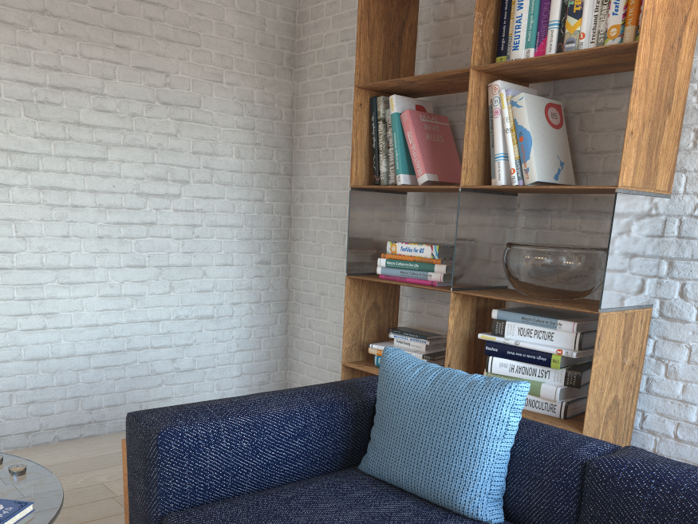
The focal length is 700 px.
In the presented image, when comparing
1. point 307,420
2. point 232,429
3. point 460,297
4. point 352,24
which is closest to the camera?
point 232,429

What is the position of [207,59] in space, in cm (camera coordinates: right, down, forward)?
(-74, -103, 393)

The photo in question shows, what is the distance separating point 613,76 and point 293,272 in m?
2.17

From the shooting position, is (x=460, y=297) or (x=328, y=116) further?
(x=328, y=116)

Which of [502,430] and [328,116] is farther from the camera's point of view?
[328,116]

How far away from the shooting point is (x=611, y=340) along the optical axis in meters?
2.41

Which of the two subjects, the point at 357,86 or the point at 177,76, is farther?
the point at 177,76

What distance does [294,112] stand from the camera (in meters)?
4.31

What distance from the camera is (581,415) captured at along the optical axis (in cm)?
258

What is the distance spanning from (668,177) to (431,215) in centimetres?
120

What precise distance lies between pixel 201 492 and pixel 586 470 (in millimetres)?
1047

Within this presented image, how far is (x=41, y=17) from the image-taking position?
11.1 feet

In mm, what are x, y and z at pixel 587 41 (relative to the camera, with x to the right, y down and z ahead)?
(797, -720, 2525)

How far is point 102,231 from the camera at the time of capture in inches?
142

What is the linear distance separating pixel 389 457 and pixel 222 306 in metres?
2.26

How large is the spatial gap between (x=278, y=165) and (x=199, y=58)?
2.31ft

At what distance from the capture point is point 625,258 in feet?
7.90

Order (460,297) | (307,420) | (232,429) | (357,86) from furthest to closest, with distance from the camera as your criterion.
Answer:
(357,86) → (460,297) → (307,420) → (232,429)

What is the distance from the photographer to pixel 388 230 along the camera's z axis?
3.48 meters

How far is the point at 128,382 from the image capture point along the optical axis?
12.2 ft

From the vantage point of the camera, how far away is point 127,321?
3.70 m

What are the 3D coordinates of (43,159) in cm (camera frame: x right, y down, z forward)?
(-142, -46, 340)

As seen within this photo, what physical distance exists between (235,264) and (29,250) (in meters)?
1.13
